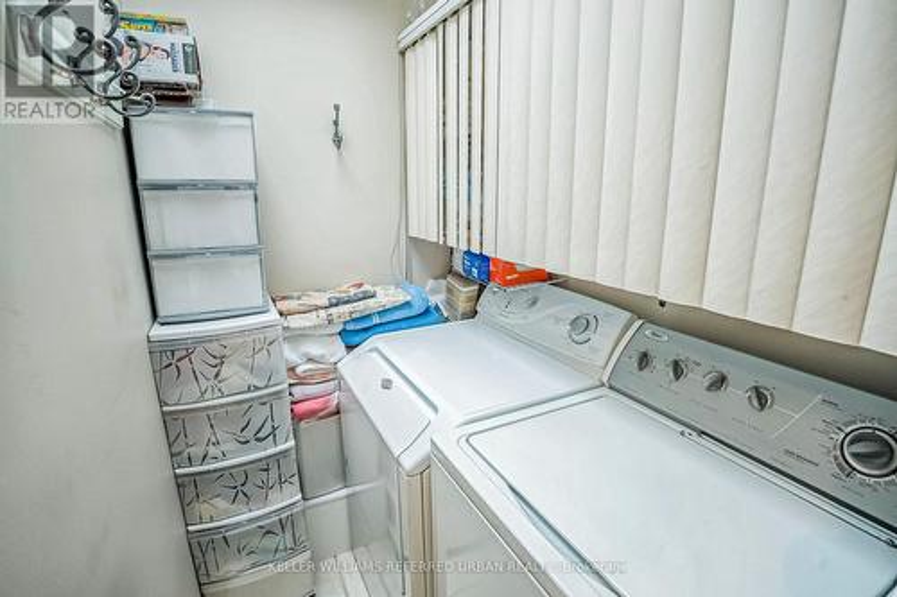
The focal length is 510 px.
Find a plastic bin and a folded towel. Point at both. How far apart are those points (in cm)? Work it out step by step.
Plastic bin: pixel (216, 361), depth: about 120.1 cm
Folded towel: pixel (348, 309), depth: about 144.2 cm
Difference in the image plane: about 29.0 cm
Depth difference = 144.2 - 120.1 = 24.1 cm
Straight-line distance = sqrt(difference in the image plane^2 + depth difference^2) = sqrt(29.0^2 + 24.1^2) = 37.7 cm
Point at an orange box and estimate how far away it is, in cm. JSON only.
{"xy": [513, 273], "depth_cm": 137.1}
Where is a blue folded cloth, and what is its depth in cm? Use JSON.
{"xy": [393, 327], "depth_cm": 150.2}
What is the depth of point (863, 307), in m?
0.679
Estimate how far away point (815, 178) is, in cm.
70.1
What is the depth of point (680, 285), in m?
0.847
